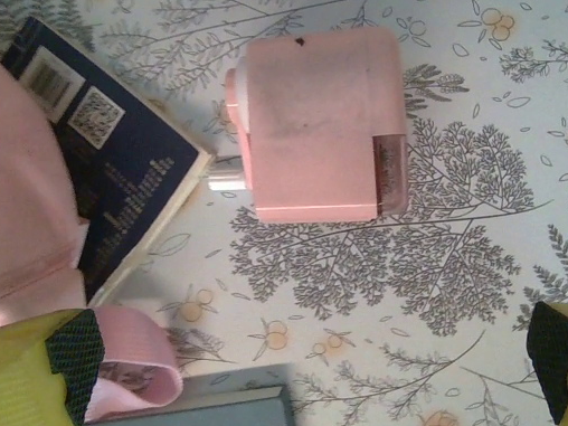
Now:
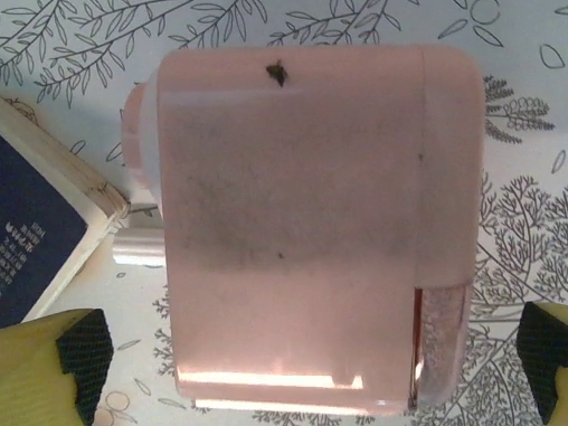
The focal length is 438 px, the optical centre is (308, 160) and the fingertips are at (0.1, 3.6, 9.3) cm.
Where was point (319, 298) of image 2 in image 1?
[325, 146]
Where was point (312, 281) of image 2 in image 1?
[321, 137]
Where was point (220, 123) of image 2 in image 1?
[275, 64]
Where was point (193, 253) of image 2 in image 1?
[263, 128]
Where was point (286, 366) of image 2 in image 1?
[311, 188]
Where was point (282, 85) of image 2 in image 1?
[302, 46]
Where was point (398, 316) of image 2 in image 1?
[365, 152]
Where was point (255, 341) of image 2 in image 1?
[295, 175]
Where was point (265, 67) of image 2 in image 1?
[295, 40]
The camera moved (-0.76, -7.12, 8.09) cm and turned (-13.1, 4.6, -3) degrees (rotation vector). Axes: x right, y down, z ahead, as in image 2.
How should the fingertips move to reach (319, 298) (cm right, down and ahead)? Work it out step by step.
Match in image 1: (325, 146)
Lens distortion: small
Without the rotation = (325, 146) rotated by (13.1, -4.6, 3) degrees = (293, 43)
Disparity in y = 43 - 298 = -255 px
Pixels from centre = 43 - 160 = -117 px
Depth = (focal length * move down - pixels from centre * move ahead) / disparity = (438 * (-7.12) - (-117) * 8.09) / (-255) = (-3118.56 - (-946.53)) / (-255) = -2172.03 / (-255) = 8.5 cm
Right of the camera = (x - centre x) * depth / focal length = (319 - 308) * 8.5 / 438 = 0.2 cm
Down from the camera = (y - centre y) * depth / focal length = (298 - 160) * 8.5 / 438 = 2.7 cm
Offset = (right, down, depth) - fingertips = (0.2, 2.7, 8.5) - (0.1, 3.6, 9.3) = (0.1, -0.9, -0.8) cm
Between the fingers? maybe
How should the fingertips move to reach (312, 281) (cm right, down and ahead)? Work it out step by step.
Match in image 1: (321, 137)
Lens distortion: small
Without the rotation = (321, 137) rotated by (13.1, -4.6, 3) degrees = (289, 33)
Disparity in y = 33 - 281 = -248 px
Pixels from centre = 33 - 160 = -127 px
Depth = (focal length * move down - pixels from centre * move ahead) / disparity = (438 * (-7.12) - (-127) * 8.09) / (-248) = (-3118.56 - (-1027.43)) / (-248) = -2091.13 / (-248) = 8.4 cm
Right of the camera = (x - centre x) * depth / focal length = (312 - 308) * 8.4 / 438 = 0.1 cm
Down from the camera = (y - centre y) * depth / focal length = (281 - 160) * 8.4 / 438 = 2.3 cm
Offset = (right, down, depth) - fingertips = (0.1, 2.3, 8.4) - (0.1, 3.6, 9.3) = (0.0, -1.3, -0.9) cm
Between the fingers? maybe
